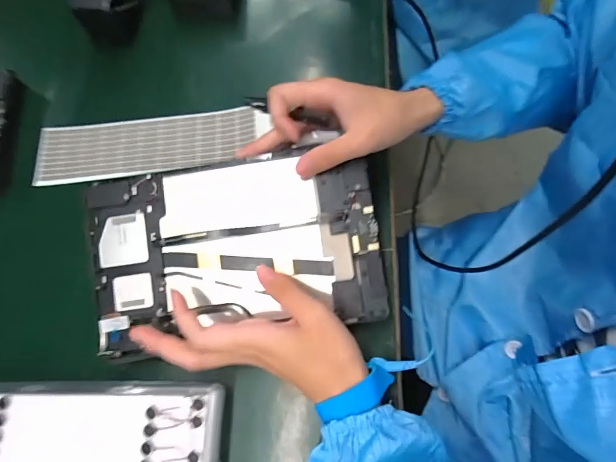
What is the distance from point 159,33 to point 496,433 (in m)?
0.605

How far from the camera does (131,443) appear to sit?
292 mm

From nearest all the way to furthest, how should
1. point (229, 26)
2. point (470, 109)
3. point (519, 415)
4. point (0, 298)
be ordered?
point (470, 109), point (519, 415), point (229, 26), point (0, 298)

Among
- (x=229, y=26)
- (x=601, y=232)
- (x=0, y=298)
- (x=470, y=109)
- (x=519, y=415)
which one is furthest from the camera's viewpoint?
(x=0, y=298)

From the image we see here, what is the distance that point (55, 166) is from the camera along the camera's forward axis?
423mm

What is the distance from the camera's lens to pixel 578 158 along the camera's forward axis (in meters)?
0.307

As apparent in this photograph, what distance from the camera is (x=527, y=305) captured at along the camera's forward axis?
16.47 inches

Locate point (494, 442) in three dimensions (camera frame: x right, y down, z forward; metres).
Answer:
(0.203, 0.230, 0.416)

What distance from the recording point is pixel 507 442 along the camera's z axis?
411 mm

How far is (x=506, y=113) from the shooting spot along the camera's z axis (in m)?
0.338

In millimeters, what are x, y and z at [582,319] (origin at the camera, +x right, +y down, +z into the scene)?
(229, 74, 316)

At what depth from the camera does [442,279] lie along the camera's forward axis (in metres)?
0.495

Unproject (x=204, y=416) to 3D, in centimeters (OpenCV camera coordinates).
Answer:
(-7.8, 14.0, 29.7)

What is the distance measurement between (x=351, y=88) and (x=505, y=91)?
0.450 ft

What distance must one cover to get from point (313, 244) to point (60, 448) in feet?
0.795

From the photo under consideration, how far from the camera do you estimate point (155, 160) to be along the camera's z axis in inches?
16.45

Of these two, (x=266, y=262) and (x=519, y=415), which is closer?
(x=266, y=262)

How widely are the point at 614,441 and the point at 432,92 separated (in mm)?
268

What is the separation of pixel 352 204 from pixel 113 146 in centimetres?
27.5

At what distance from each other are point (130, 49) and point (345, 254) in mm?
389

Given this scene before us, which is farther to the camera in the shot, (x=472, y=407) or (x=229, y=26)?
(x=229, y=26)

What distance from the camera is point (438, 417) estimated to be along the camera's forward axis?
17.91 inches

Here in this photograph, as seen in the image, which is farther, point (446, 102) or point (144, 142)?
point (144, 142)
